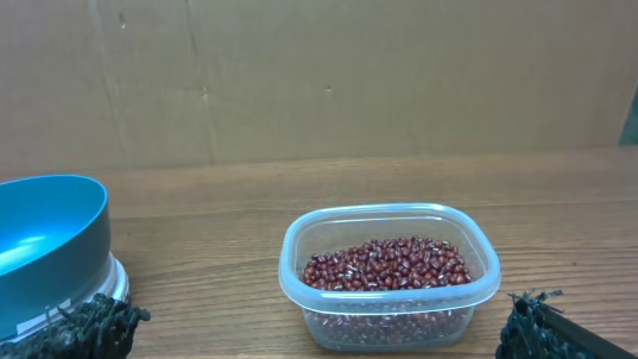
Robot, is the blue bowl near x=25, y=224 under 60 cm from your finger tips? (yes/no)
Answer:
Yes
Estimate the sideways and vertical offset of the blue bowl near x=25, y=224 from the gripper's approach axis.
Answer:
28.6 cm to the left, 12.1 cm down
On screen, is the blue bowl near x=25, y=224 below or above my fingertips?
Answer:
Above
